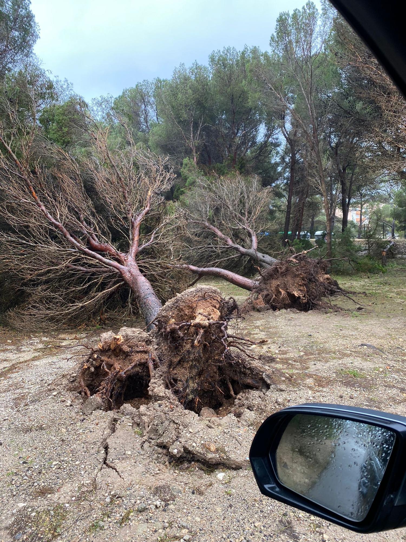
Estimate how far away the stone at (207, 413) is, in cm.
298.2
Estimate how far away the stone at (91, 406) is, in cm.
302.3
